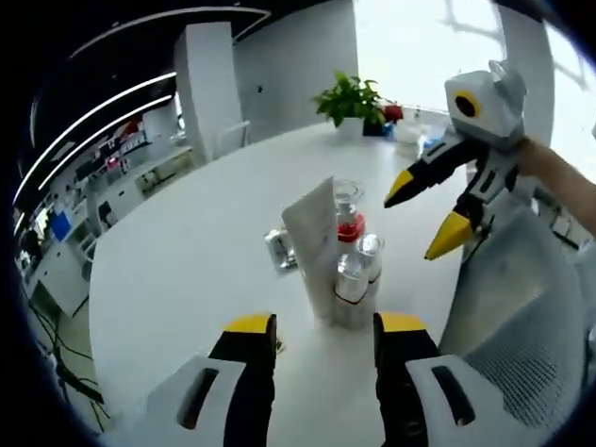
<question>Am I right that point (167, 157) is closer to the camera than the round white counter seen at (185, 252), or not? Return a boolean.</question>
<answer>false</answer>
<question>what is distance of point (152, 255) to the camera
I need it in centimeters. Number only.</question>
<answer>43.2</answer>
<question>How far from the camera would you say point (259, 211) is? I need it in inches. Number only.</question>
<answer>19.6</answer>
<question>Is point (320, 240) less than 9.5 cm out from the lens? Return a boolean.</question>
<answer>false</answer>
